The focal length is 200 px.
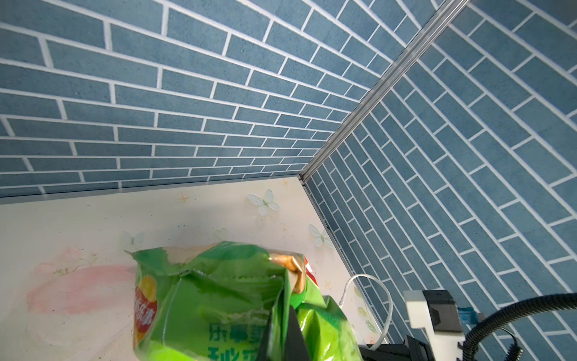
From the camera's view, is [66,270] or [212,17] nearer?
[212,17]

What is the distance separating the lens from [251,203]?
2.132 feet

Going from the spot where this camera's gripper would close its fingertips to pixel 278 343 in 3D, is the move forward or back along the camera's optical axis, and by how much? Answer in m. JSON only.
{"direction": "back", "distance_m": 0.025}

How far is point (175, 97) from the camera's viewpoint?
369 millimetres

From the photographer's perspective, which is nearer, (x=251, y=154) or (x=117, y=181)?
(x=117, y=181)

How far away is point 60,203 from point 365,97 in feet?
2.619

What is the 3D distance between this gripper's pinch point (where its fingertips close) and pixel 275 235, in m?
0.547

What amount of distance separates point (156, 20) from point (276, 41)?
0.188 meters

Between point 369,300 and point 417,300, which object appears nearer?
point 417,300

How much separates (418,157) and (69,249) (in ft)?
2.723

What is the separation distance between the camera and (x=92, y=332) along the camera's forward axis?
337 mm

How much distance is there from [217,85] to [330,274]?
60.3 cm

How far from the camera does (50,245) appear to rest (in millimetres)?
364

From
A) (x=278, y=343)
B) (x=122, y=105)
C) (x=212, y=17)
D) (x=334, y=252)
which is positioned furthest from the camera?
(x=334, y=252)

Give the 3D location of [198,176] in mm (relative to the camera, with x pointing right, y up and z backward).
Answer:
(-244, 45, -588)

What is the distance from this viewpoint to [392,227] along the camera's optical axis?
0.648 meters

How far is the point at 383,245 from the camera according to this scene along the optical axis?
0.679m

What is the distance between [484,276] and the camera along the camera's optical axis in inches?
19.63

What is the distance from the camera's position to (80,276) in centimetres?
36.4

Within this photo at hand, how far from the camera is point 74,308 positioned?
34.0 cm

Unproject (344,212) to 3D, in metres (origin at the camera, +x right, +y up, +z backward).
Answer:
(0.240, -0.071, -0.773)

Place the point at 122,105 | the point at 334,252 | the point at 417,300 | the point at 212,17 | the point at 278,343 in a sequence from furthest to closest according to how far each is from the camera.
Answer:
the point at 334,252 → the point at 122,105 → the point at 212,17 → the point at 417,300 → the point at 278,343

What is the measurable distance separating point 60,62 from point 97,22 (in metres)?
0.074

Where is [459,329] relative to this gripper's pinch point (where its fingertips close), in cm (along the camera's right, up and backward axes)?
(17.6, -7.5, -10.4)

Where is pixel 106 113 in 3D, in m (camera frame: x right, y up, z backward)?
(-0.295, 0.126, -0.340)

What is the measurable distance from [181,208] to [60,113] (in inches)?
10.70

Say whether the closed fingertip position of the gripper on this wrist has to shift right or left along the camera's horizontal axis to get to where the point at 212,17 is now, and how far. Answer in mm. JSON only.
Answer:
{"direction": "left", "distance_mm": 102}
